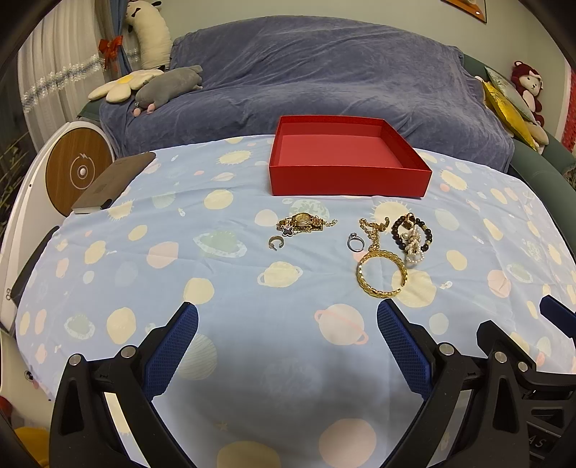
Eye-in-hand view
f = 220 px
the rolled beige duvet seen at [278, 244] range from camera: Rolled beige duvet not visible.
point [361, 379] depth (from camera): 15.5 centimeters.
